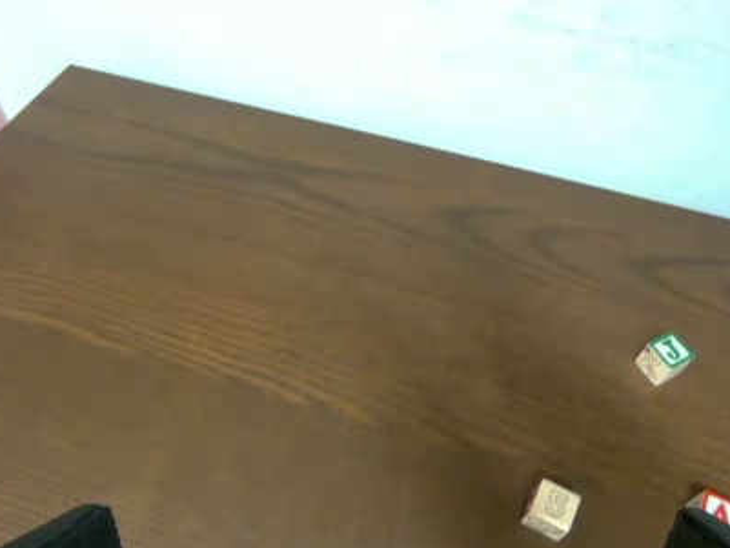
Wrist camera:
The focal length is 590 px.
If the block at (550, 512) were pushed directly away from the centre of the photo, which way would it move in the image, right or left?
right
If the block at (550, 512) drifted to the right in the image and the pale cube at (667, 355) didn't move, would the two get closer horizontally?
yes
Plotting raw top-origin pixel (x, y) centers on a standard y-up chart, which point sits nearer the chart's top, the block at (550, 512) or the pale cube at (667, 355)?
the block
